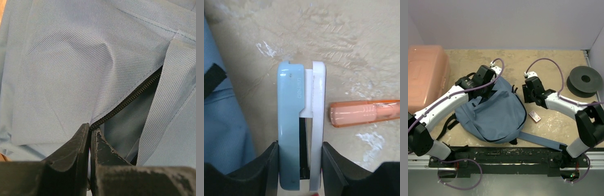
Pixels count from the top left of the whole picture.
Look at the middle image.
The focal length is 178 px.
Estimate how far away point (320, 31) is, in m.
0.20
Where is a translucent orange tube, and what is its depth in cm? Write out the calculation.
Position in the image: (368, 113)
Edge pixels: (367, 101), (369, 123)
Span in pixels = √((369 − 367)² + (123 − 101)²) = 22 px
Actual span ≈ 2.4 cm
Distance from the camera = focal length × actual span ÷ span in pixels = 178 × 2.4 ÷ 22 = 19.4 cm
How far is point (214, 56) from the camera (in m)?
0.14
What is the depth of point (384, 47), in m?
0.20
